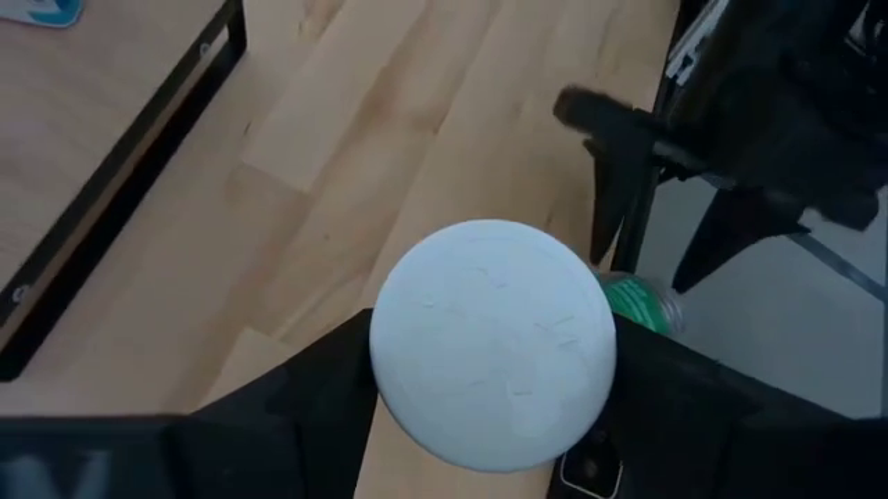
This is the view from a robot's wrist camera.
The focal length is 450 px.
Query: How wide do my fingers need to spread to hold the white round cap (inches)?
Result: around 2 inches
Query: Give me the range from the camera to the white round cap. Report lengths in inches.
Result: around 3 inches
